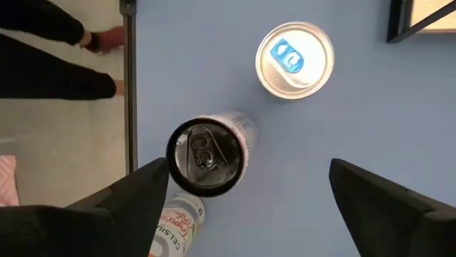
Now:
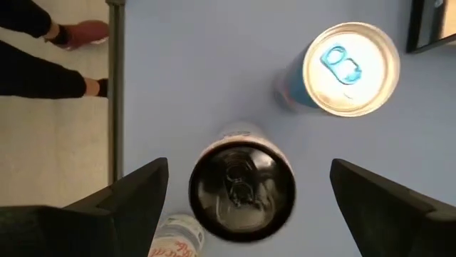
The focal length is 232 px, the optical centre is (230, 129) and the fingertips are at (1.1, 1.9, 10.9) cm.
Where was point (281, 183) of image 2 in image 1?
[234, 148]
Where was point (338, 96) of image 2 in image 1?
[286, 82]
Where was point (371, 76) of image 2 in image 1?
[313, 63]
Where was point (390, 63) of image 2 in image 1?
[327, 51]
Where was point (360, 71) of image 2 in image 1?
[302, 60]
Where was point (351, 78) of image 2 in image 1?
[296, 66]
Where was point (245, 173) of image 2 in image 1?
[206, 142]
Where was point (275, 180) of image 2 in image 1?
[230, 146]
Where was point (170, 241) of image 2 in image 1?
[172, 211]
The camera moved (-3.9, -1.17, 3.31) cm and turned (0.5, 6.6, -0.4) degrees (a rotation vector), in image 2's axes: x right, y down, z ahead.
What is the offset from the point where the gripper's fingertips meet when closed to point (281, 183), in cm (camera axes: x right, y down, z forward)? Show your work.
In image 1: (234, 148)
Lens distortion: small
Corrected for the turn = (234, 148) rotated by (-0.5, -6.6, 0.4) degrees = (207, 150)
Disparity in x = 207 − 281 = -74 px
Pixels from centre = 207 − 230 = -23 px
Depth = (focal length × move right − pixels from centre × move ahead) / disparity = (232 × (-3.9) − (-23) × 3.31) / (-74) = (-904.8 − (-76.13)) / (-74) = -828.67 / (-74) = 11.2 cm
Right of the camera = (x − centre x) × depth / focal length = (281 − 230) × 11.2 / 232 = 2.5 cm
Down from the camera = (y − centre y) × depth / focal length = (183 − 129) × 11.2 / 232 = 2.6 cm
Offset = (right, down, depth) − fingertips = (2.5, 2.6, 11.2) − (1.1, 1.9, 10.9) = (1.4, 0.7, 0.3) cm
Would the fingertips close on that exact spot? yes
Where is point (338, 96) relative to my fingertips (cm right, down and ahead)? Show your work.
In image 1: (286, 82)
Lens distortion: small
Corrected for the turn = (286, 82) rotated by (-0.5, -6.6, 0.4) degrees = (259, 85)
Disparity in x = 259 − 338 = -79 px
Pixels from centre = 259 − 230 = 29 px
Depth = (focal length × move right − pixels from centre × move ahead) / disparity = (232 × (-3.9) − 29 × 3.31) / (-79) = (-904.8 − 95.99) / (-79) = -1000.79 / (-79) = 12.7 cm
Right of the camera = (x − centre x) × depth / focal length = (338 − 230) × 12.7 / 232 = 5.9 cm
Down from the camera = (y − centre y) × depth / focal length = (96 − 129) × 12.7 / 232 = -1.8 cm
Offset = (right, down, depth) − fingertips = (5.9, -1.8, 12.7) − (1.1, 1.9, 10.9) = (4.8, -3.7, 1.8) cm
Would the fingertips close on that exact spot? no
